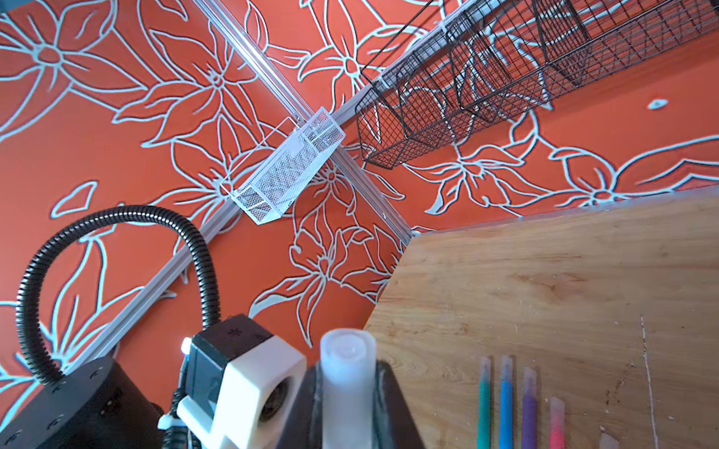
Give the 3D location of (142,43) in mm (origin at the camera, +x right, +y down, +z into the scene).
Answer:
(-472, -368, 664)

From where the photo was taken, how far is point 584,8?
0.406 m

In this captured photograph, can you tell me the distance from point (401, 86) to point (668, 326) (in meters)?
0.513

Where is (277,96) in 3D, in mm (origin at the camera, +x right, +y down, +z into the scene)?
(-219, -318, 829)

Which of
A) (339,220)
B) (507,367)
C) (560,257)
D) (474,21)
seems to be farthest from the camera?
(339,220)

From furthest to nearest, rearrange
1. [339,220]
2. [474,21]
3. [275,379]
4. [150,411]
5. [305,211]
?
[339,220] → [305,211] → [474,21] → [150,411] → [275,379]

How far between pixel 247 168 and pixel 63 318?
1.375ft

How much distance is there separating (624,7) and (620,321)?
368mm

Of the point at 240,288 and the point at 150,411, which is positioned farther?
the point at 240,288

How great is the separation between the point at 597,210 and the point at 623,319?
20.7cm

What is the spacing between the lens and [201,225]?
0.688m

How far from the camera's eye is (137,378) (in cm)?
60.7

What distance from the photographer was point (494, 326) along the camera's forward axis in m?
0.575

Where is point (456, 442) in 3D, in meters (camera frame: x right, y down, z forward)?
(0.134, 0.285, 0.492)

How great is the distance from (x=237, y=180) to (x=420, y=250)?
0.494m

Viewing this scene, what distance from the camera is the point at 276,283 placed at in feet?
2.542

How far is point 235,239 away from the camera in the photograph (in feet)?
2.396

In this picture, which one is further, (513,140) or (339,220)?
(339,220)

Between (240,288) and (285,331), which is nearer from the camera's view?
(240,288)

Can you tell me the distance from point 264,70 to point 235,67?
0.071m

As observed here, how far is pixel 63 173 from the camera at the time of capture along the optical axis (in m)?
0.571

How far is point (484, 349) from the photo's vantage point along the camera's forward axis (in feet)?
1.838

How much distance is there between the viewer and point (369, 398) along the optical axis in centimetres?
8.8
